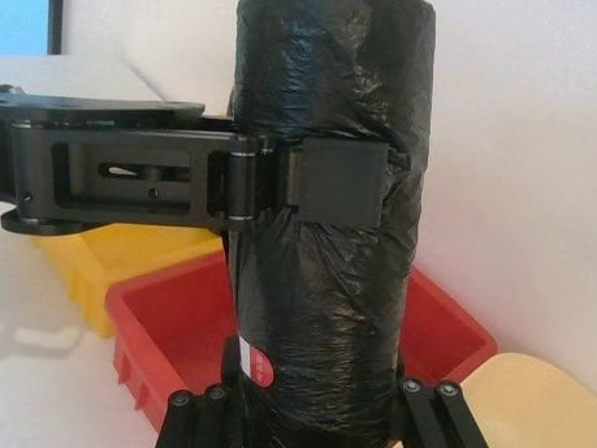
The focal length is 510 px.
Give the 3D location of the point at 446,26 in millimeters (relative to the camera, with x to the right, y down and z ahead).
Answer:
(113, -150, 394)

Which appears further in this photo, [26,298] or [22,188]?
[26,298]

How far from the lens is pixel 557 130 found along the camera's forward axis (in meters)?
0.352

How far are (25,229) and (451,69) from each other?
0.362 metres

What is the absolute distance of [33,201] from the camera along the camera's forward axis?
10.2cm

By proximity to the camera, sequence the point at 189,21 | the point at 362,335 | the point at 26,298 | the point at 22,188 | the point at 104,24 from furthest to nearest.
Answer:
1. the point at 104,24
2. the point at 189,21
3. the point at 26,298
4. the point at 362,335
5. the point at 22,188

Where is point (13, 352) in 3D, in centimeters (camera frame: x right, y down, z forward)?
(-19.3, 8.7, 33.9)

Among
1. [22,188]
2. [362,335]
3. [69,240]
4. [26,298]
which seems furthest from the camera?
[26,298]

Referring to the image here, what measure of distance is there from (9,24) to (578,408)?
3.921 feet

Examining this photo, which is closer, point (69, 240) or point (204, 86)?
point (69, 240)

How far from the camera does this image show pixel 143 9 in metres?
0.688

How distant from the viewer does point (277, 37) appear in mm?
108

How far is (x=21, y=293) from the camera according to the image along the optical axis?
1.229 ft

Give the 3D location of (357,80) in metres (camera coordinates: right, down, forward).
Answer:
(0.012, -0.029, 0.106)

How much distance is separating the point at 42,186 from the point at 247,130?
46 millimetres

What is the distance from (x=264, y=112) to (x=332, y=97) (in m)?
0.016

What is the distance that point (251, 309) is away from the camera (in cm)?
12.8

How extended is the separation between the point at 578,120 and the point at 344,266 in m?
0.296

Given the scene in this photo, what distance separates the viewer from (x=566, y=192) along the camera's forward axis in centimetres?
35.6

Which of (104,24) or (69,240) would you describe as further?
(104,24)

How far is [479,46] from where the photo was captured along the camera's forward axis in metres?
0.378

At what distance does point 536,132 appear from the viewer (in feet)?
1.188

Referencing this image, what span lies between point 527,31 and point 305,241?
313 millimetres
